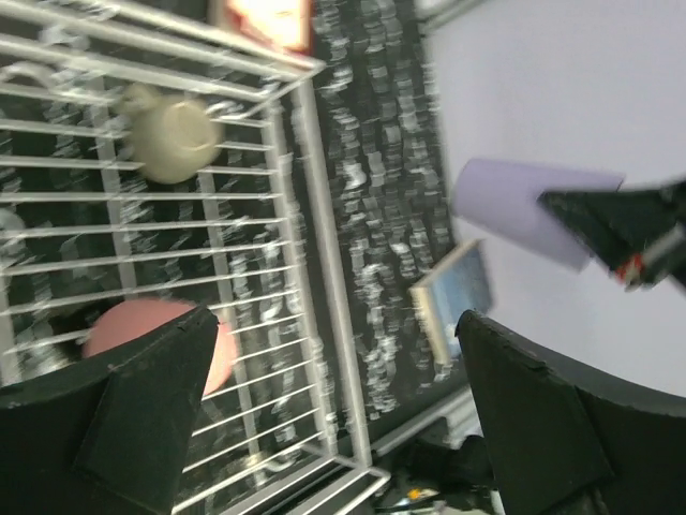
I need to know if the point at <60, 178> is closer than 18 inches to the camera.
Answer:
Yep.
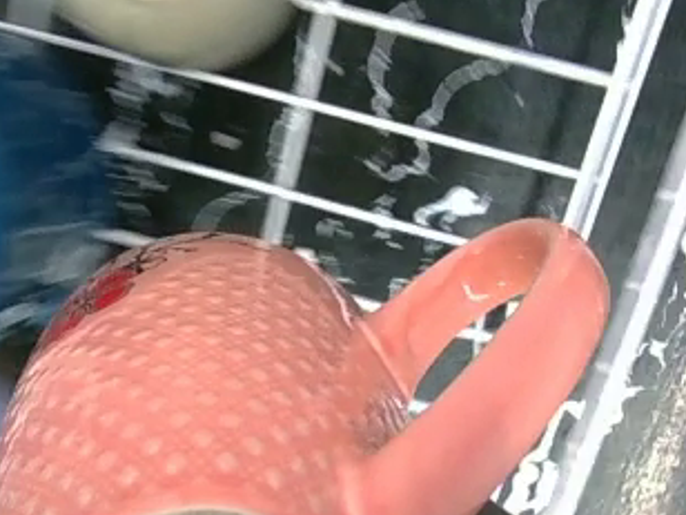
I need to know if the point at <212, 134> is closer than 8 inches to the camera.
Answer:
Nope.
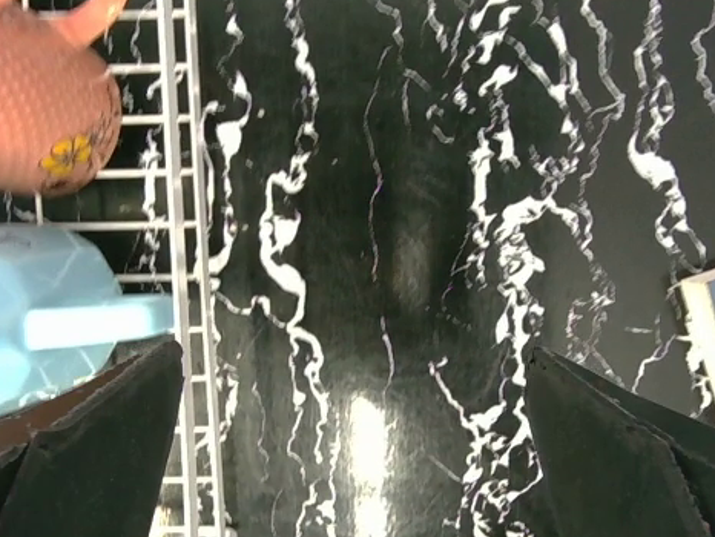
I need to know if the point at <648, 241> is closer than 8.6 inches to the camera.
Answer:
Nope.
